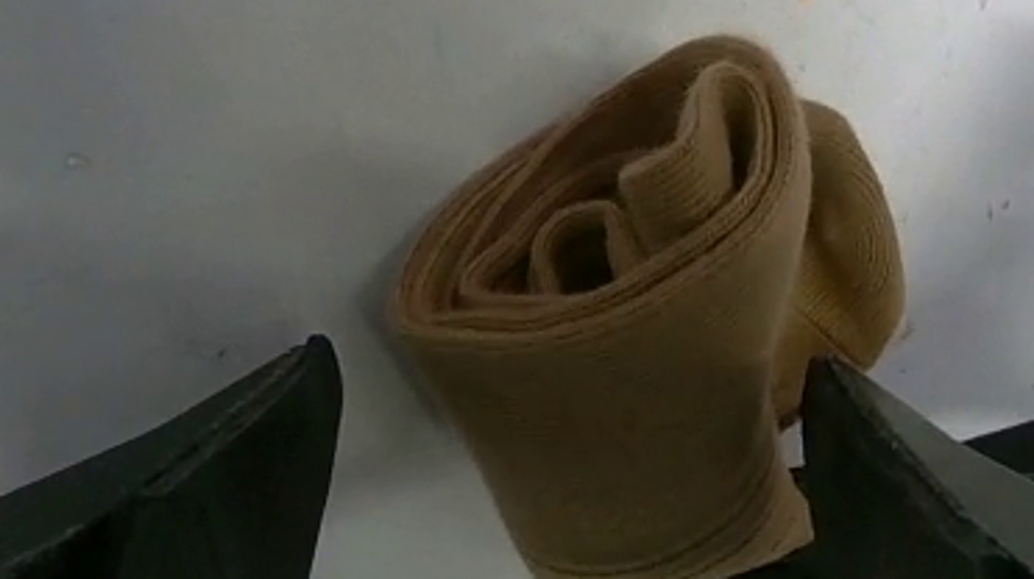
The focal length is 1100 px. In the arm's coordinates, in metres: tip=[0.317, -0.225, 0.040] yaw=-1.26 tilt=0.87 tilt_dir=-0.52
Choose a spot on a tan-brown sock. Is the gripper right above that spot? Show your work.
Tan-brown sock: pixel (620, 302)
Going straight down, the gripper lands at: (568, 375)
Error right in the image: about 0.000 m
Error up in the image: about 0.015 m
Image right, in the arm's axes = (cos(yaw), sin(yaw)) = (cos(-1.26), sin(-1.26)) = (0.306, -0.952)
Image up, in the arm's axes = (-sin(yaw), cos(yaw)) = (0.952, 0.306)
Move = error right * image right + error up * image up = 0.000 * (0.306, -0.952) + 0.015 * (0.952, 0.306) = (0.014, 0.005) m
Goal = tip + move = (0.317, -0.225) + (0.014, 0.005) = (0.331, -0.220) m
Distance to move = sqrt(0.014^2 + 0.005^2) = 0.015 m
Lined up (within 0.02 m)? 0.015 < 0.02, so yes
